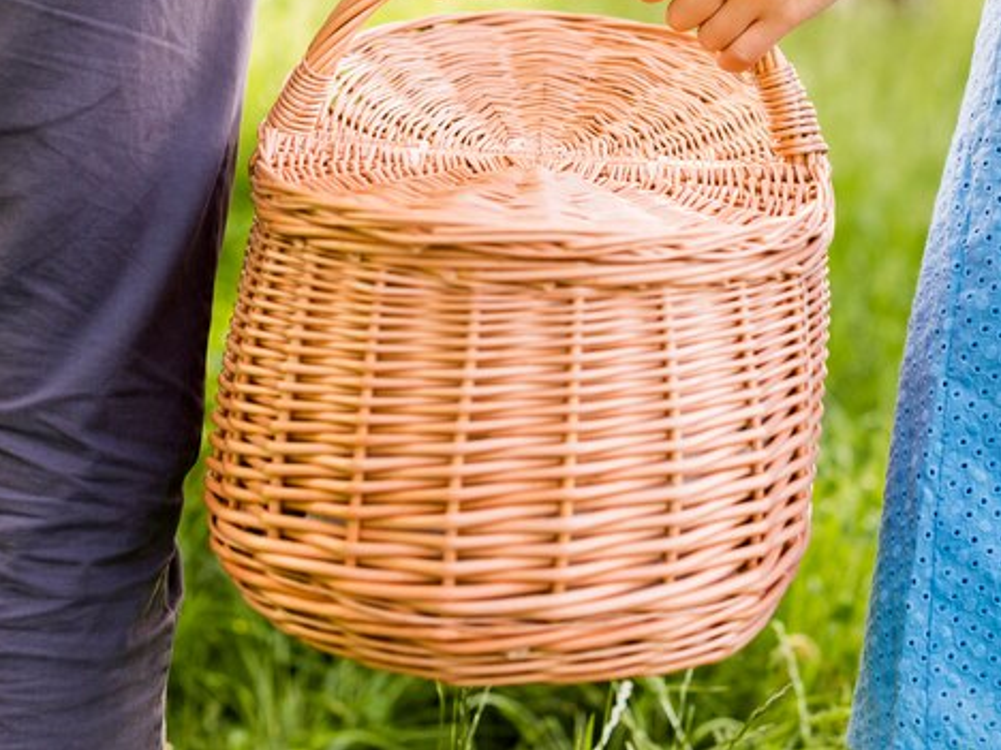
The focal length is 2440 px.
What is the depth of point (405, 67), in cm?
147.9
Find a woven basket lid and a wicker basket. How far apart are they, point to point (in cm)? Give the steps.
Woven basket lid: pixel (544, 142), depth ≈ 143.7 cm
Wicker basket: pixel (522, 347), depth ≈ 116.4 cm
Gap in the image plane ≈ 9.7 cm
Depth gap = 143.7 - 116.4 = 27.3 cm
Straight-line distance = √(gap in the image plane² + depth gap²) = √(9.7² + 27.3²) = 29.0 cm
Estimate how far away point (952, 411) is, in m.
1.242
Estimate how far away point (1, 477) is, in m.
1.255
